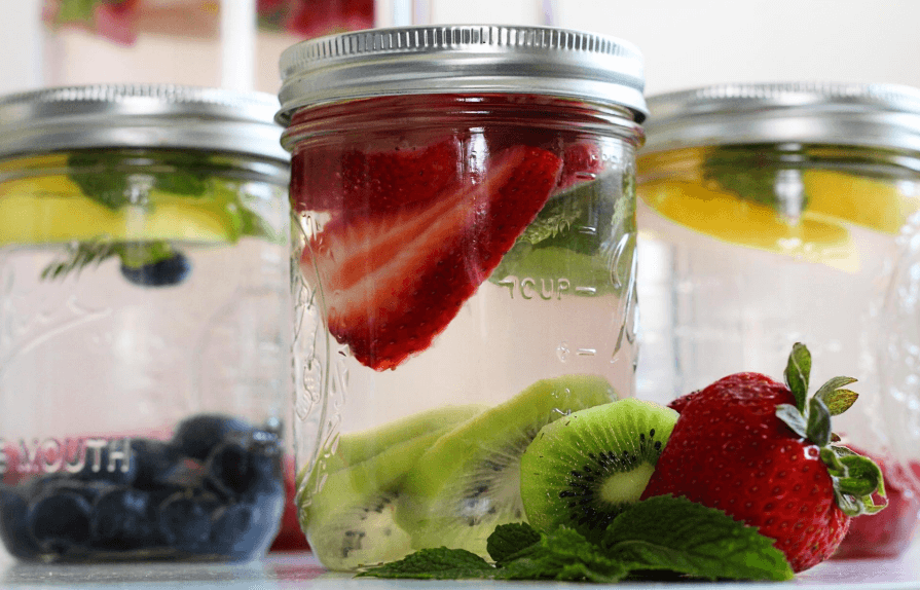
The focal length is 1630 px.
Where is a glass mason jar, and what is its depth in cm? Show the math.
Pixel: (451, 268)
Edge pixels: (394, 556), (501, 30)
Apparent size = √((501 − 394)² + (556 − 30)²) = 537 px
Physical size ≈ 12.8 cm
Distance from the camera = focal length × physical size / apparent size = 1630 × 12.8 / 537 = 38.9 cm
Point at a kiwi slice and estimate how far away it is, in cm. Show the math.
Pixel: (486, 466)
Edge pixels: (412, 536), (595, 375)
Apparent size = √((595 − 412)² + (536 − 375)²) = 244 px
Physical size ≈ 5.7 cm
Distance from the camera = focal length × physical size / apparent size = 1630 × 5.7 / 244 = 38.1 cm
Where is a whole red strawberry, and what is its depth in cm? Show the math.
Pixel: (770, 459)
Edge pixels: (671, 404), (877, 511)
Apparent size = √((877 − 671)² + (511 − 404)²) = 232 px
Physical size ≈ 5.1 cm
Distance from the camera = focal length × physical size / apparent size = 1630 × 5.1 / 232 = 35.8 cm
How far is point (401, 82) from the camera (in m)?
0.38
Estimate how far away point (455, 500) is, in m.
0.38
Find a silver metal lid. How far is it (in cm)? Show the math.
Pixel: (463, 65)
Edge pixels: (281, 65), (641, 65)
Apparent size = 641 − 281 = 360 px
Physical size ≈ 8.6 cm
Distance from the camera = focal length × physical size / apparent size = 1630 × 8.6 / 360 = 38.9 cm
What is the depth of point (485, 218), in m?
0.38
